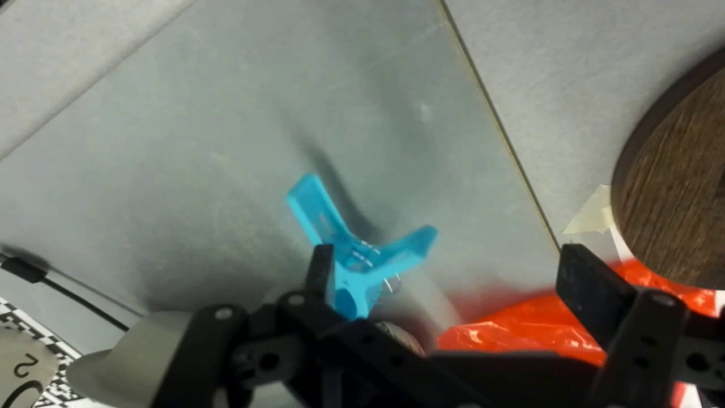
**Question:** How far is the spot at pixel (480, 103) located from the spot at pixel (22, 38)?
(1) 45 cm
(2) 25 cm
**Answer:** 2

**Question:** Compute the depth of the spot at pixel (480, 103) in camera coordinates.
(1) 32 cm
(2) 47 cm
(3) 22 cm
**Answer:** 3

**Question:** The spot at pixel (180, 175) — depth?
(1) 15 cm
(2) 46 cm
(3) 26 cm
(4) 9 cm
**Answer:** 3

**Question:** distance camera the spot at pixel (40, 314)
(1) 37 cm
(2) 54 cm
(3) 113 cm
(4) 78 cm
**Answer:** 1

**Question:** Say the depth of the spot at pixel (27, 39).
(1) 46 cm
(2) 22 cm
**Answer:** 2

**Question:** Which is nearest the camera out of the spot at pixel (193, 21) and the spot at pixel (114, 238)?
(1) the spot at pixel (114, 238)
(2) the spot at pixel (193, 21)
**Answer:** 2

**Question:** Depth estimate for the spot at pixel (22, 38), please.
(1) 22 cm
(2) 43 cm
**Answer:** 1

